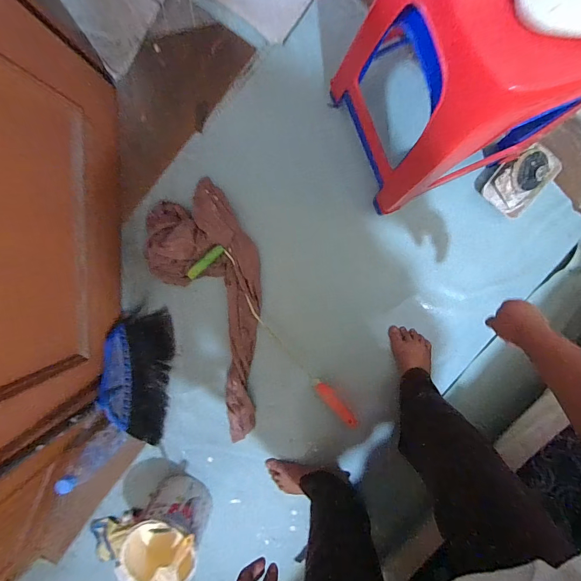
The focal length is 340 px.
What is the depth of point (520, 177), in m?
0.82
